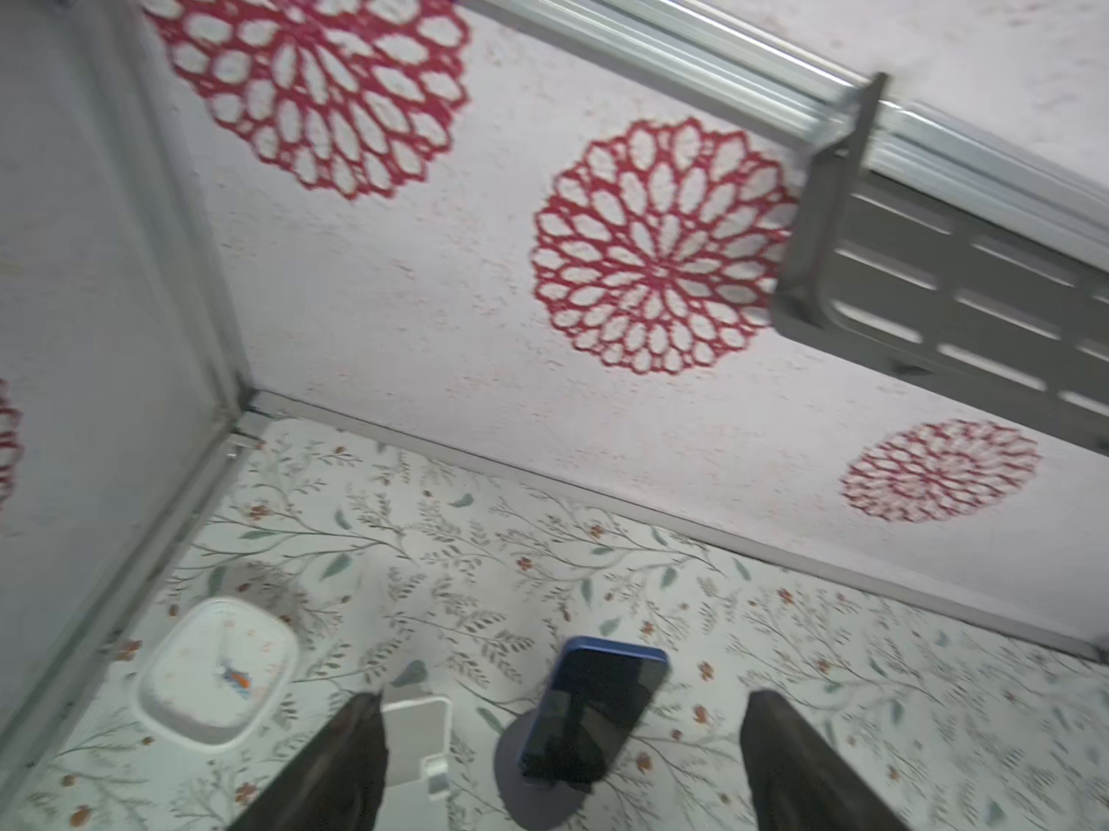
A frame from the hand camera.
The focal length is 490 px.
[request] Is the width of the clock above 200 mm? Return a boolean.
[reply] False
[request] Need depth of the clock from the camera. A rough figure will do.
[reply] 360 mm.
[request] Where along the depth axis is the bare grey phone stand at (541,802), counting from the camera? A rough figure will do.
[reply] 400 mm.
